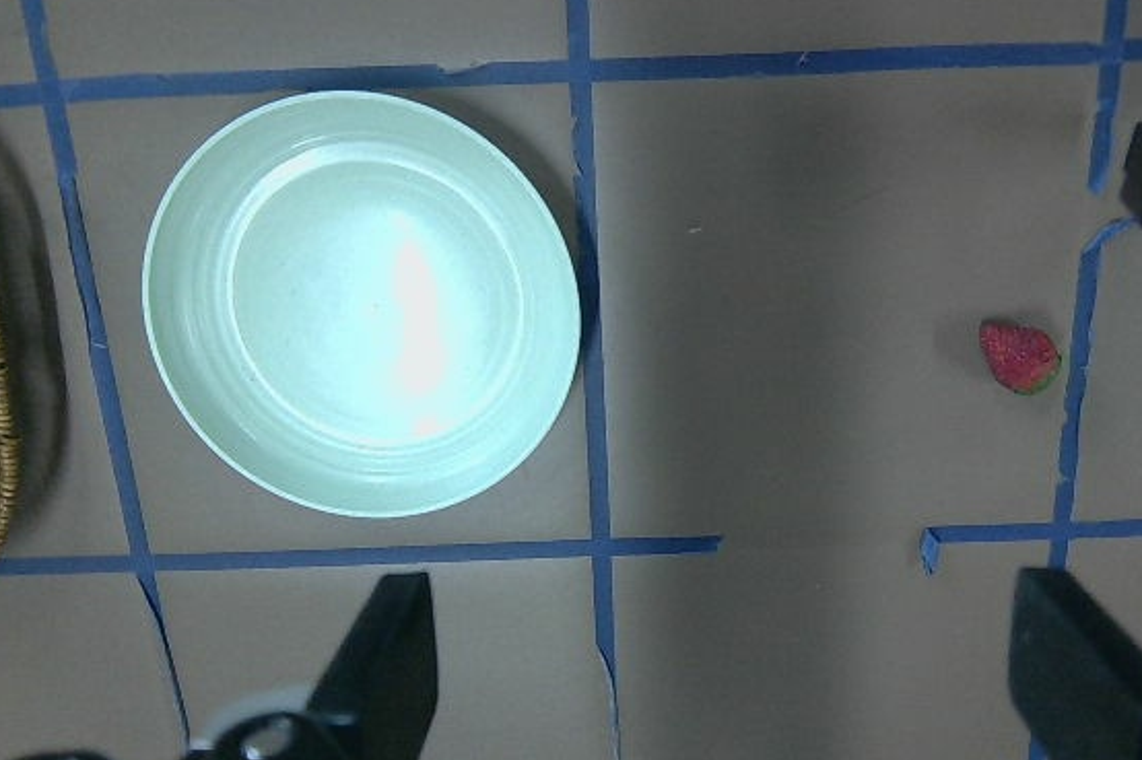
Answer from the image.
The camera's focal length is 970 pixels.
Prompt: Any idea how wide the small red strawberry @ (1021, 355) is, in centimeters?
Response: That'd be about 3.3 centimeters.

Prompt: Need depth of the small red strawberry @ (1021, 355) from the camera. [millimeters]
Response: The depth is 450 millimeters.

